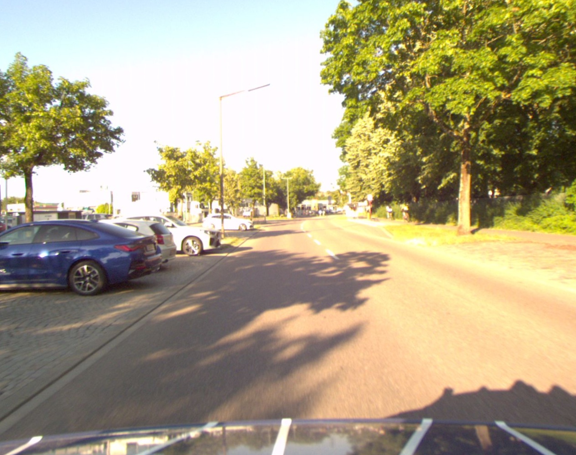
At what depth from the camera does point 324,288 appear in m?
9.13

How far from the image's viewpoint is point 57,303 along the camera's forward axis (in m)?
8.02

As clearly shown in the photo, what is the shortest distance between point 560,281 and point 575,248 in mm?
6975

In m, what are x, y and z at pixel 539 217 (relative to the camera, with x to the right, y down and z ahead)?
(12.57, -0.52, 20.87)

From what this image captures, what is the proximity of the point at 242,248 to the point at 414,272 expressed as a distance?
9.53m

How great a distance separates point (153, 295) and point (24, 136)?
10.5m

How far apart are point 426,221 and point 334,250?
21.9 meters

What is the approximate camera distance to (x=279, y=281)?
32.2 ft

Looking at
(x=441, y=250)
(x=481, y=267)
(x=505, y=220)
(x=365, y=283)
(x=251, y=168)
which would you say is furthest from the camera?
(x=251, y=168)

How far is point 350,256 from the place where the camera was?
15382 millimetres

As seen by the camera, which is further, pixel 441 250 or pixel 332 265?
pixel 441 250

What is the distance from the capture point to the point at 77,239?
811cm

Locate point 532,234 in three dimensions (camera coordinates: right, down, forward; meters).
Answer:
(12.33, 0.34, 21.03)

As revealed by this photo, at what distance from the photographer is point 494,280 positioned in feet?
33.5

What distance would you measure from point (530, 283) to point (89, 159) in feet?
59.0

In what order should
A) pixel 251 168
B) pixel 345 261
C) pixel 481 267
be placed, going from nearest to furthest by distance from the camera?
pixel 481 267, pixel 345 261, pixel 251 168

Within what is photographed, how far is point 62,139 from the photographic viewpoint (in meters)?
16.7

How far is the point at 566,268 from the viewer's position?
36.8ft

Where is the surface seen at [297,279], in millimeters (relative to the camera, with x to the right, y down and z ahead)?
(225, 1292, 10496)

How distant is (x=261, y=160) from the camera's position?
5718cm

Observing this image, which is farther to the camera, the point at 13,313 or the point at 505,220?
the point at 505,220

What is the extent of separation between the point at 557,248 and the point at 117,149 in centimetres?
1845

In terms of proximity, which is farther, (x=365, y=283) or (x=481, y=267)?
(x=481, y=267)
